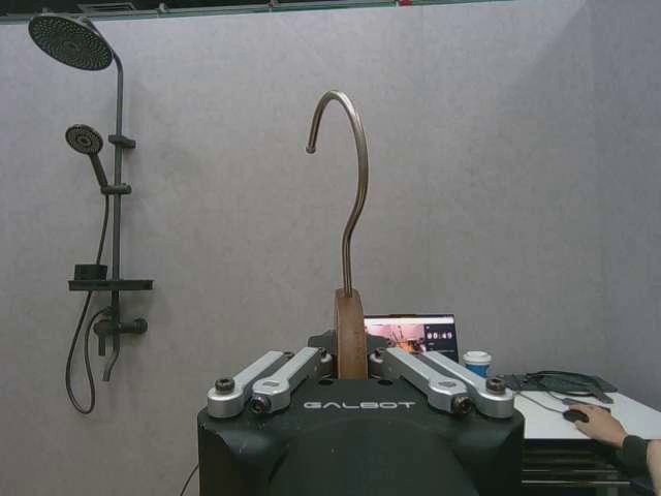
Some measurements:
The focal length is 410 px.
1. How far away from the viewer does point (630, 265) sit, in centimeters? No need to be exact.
~135 cm
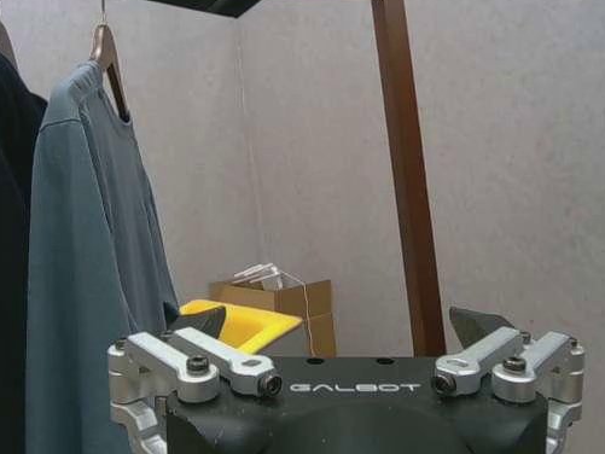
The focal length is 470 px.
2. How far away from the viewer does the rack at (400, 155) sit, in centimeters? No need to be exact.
~70 cm
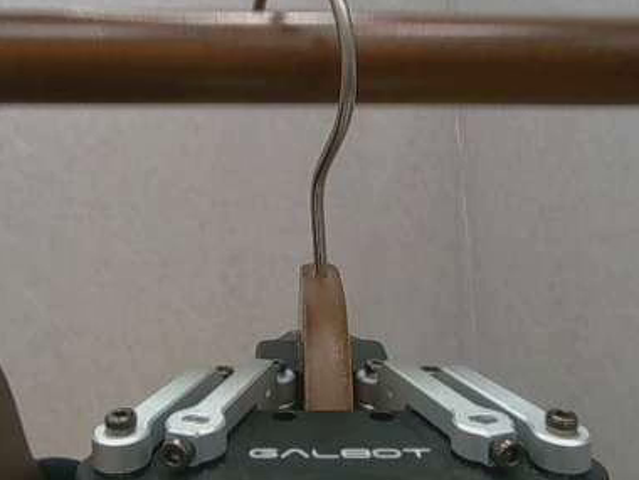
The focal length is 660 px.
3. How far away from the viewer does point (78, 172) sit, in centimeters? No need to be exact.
~98 cm
